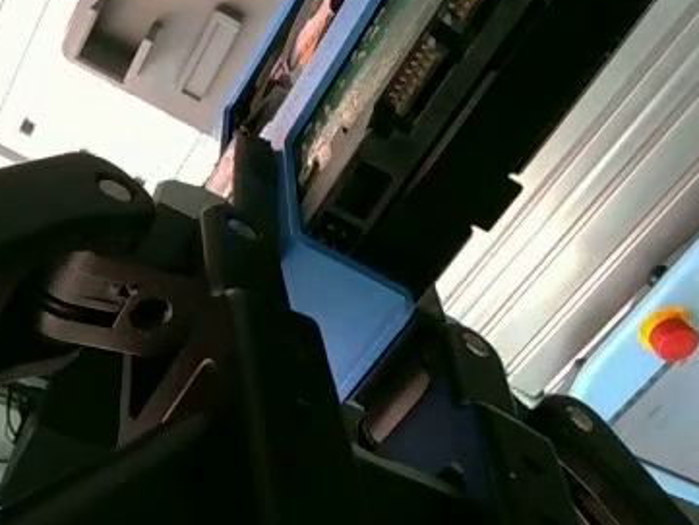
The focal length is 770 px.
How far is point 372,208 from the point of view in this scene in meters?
0.131

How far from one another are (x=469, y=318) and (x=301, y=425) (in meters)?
0.513

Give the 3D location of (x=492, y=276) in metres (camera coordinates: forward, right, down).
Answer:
(0.570, 0.102, 0.010)

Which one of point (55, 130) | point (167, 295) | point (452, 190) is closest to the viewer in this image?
point (167, 295)

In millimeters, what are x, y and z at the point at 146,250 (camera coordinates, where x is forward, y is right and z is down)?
(108, -29, -2)

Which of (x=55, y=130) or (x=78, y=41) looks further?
(x=55, y=130)

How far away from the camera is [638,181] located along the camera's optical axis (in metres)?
0.545

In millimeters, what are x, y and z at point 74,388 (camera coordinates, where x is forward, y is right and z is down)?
(1235, -459, 210)

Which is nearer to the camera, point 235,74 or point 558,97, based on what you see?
point 558,97

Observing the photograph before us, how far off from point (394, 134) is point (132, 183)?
4.3cm

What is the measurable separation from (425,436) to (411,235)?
35 mm

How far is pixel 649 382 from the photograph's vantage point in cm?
58.4

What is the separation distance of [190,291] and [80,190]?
21 mm

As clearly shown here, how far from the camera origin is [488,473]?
0.095 m

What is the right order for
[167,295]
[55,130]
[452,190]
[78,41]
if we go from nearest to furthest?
[167,295]
[452,190]
[78,41]
[55,130]

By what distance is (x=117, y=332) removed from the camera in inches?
4.13

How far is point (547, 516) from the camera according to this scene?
9.1 cm

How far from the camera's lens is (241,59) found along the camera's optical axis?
0.462 metres

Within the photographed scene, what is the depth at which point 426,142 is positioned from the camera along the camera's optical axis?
0.414 ft

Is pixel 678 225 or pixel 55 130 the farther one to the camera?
pixel 678 225

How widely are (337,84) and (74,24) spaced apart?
0.347 m

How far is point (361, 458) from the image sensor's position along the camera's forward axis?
3.61 inches

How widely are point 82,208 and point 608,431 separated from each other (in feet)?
0.287
